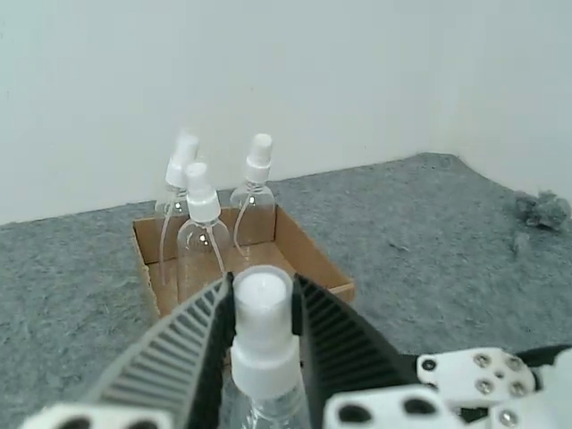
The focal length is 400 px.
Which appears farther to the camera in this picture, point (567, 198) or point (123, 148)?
point (567, 198)

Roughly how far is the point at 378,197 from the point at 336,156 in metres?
0.11

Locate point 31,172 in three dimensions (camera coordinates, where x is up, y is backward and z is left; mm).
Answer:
(47, -442, 276)

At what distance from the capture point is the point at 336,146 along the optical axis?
0.67 metres

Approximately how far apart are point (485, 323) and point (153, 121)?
0.43 m

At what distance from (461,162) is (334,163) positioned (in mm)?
276

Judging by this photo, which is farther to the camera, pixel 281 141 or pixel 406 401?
pixel 281 141

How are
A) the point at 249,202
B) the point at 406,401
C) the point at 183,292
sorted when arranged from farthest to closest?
the point at 249,202
the point at 183,292
the point at 406,401

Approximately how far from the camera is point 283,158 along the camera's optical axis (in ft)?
2.03

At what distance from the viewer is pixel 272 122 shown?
57.5 centimetres

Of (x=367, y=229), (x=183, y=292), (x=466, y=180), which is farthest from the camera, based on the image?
(x=466, y=180)

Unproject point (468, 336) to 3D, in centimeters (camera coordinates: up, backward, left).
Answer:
(-11.3, -38.0, -17.3)

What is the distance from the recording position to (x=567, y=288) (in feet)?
1.53

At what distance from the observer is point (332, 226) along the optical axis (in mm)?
526

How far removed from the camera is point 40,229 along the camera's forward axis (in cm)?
45.0

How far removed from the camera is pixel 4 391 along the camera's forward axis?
27.9 cm

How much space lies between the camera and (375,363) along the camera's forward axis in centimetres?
8.9

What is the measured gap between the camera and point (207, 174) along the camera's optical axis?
0.29 m

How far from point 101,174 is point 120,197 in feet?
0.13

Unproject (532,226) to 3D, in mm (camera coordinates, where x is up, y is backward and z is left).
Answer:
(-15, -589, -360)

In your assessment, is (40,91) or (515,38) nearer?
(40,91)

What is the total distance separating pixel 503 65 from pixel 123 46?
59.0 centimetres

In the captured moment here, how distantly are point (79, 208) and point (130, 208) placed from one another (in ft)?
0.18
